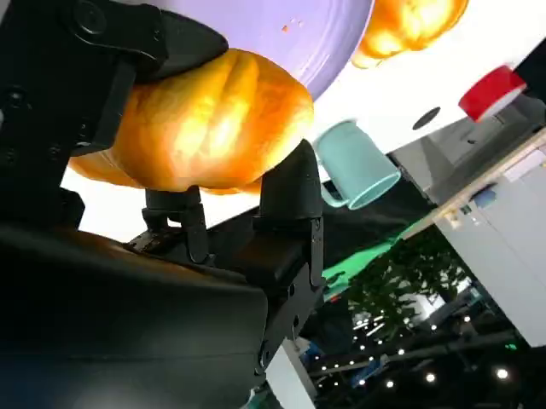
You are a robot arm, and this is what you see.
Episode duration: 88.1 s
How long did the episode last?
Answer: The episode lasted 88.1 s.
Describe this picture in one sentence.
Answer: A black robotic gripper is around a shiny orange bread-like item near a purple plate and a light teal mug on a white surface.
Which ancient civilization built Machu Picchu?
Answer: Machu Picchu was built by the Inca civilization.
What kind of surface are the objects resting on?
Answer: They are resting on a plain white tabletop.
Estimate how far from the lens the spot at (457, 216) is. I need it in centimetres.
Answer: 217.2
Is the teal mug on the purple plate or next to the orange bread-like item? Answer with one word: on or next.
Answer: Next
